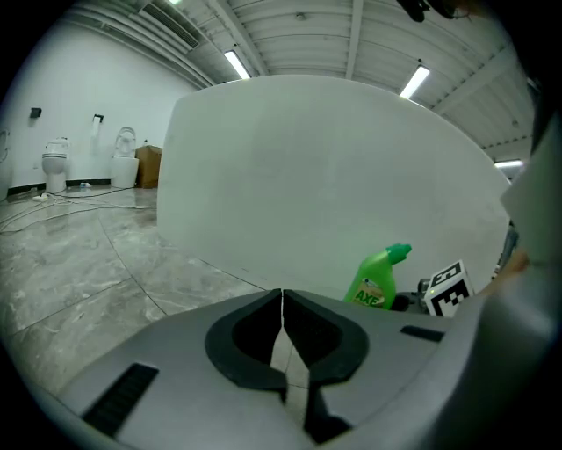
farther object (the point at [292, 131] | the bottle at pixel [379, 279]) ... the point at [292, 131]
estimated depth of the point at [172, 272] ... 12 inches
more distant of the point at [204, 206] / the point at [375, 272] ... the point at [204, 206]
